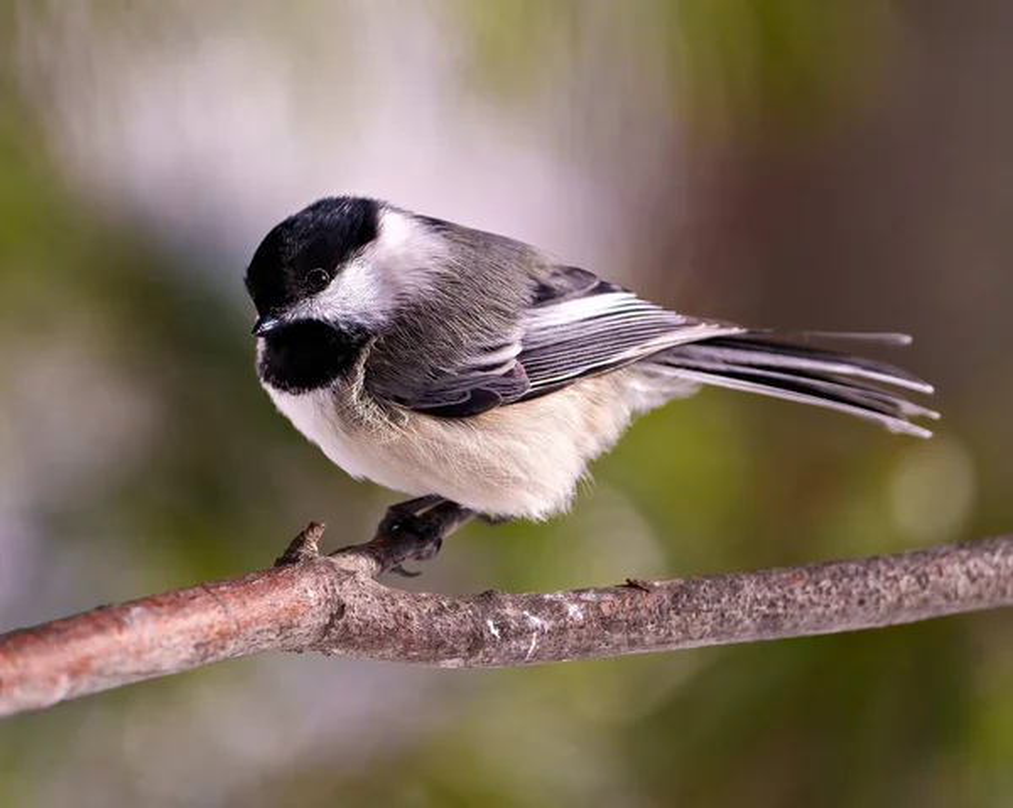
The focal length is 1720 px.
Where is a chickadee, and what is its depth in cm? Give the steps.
Position in the image: (500, 360)
Endpoints: (257, 334), (936, 415)
Size in pixels = √((936 - 257)² + (415 - 334)²) = 684 px
Real size ≈ 12.0 cm
Distance = focal length · real size / size in pixels = 1720 · 12.0 / 684 = 30.2 cm
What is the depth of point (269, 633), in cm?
23.9
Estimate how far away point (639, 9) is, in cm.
33.3
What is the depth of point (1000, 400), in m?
0.351
